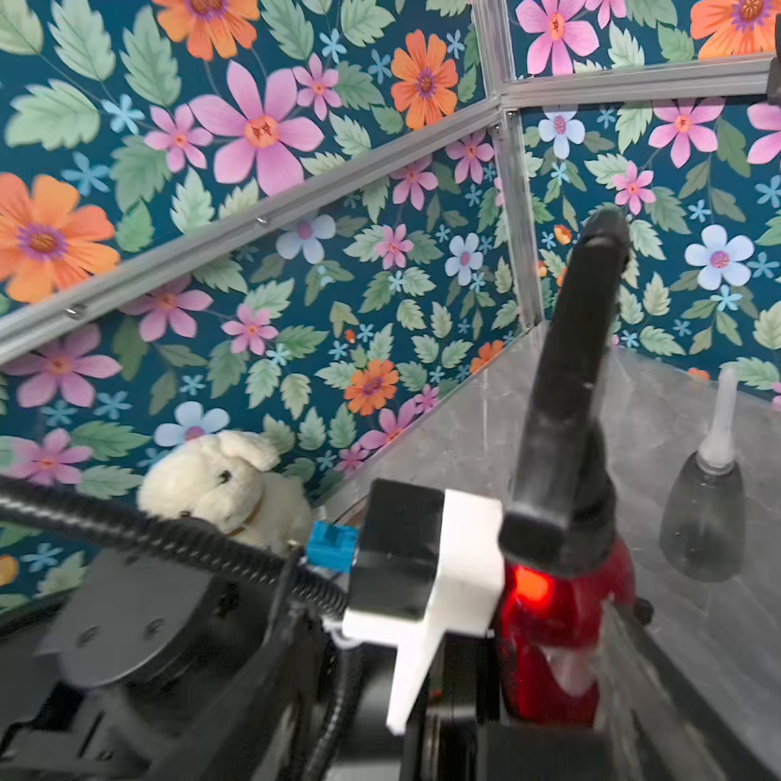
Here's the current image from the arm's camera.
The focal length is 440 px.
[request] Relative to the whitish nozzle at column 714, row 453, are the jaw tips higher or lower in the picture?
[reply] lower
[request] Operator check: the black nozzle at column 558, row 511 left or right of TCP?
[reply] right
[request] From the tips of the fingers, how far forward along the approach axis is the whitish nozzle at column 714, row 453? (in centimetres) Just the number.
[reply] 27.1
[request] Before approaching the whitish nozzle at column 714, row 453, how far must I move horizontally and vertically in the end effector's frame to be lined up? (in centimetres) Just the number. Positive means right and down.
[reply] [+24.2, +14.7]
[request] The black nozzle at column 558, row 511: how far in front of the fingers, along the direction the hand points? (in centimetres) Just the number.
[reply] 0.5
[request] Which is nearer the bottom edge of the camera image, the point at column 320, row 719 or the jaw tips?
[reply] the point at column 320, row 719
